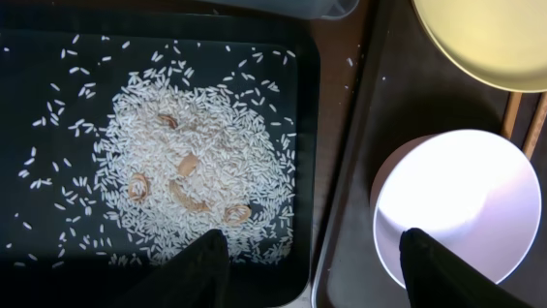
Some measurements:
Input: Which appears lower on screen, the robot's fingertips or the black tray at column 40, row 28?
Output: the robot's fingertips
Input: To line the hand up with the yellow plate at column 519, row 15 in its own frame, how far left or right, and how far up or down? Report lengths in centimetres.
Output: 16 right, then 5 up
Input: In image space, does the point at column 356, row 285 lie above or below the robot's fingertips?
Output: below
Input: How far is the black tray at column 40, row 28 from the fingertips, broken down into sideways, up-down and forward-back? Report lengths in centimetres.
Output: 17 left, then 5 up, then 14 forward
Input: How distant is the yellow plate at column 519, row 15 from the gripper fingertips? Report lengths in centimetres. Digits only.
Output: 25
